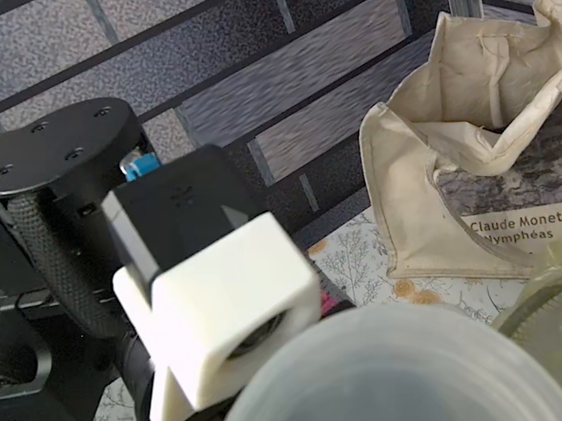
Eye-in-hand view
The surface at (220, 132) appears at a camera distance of 0.717 m.
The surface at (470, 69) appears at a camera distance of 0.587 m.
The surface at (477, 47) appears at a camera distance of 0.577 m.
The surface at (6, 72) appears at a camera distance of 0.589 m.
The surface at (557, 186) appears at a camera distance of 0.567 m.
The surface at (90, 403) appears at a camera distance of 0.251 m.
